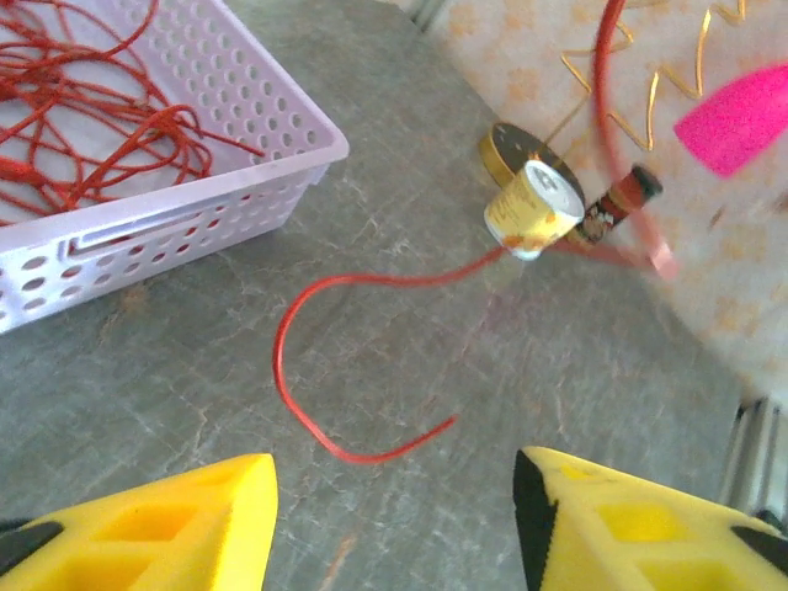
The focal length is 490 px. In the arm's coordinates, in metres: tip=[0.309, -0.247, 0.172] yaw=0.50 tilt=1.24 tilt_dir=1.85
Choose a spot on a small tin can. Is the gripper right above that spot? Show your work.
Small tin can: at (536, 209)
Going straight down, the gripper lands: below the image
Offset right in the image ≈ 0.211 m
Offset up in the image ≈ 0.319 m
Image right, in the arm's axes = (cos(yaw), sin(yaw)) = (cos(0.50), sin(0.50)) = (0.878, 0.479)
Image up, in the arm's axes = (-sin(yaw), cos(yaw)) = (-0.479, 0.878)
Move = offset right × image right + offset up × image up = 0.211 × (0.878, 0.479) + 0.319 × (-0.479, 0.878) = (0.032, 0.381) m
Target = tip + move = (0.309, -0.247) + (0.032, 0.381) = (0.341, 0.134) m
Distance to move = √(0.032² + 0.381²) = 0.382 m
Lined up (within 0.02 m)? 0.382 ≥ 0.02, so no
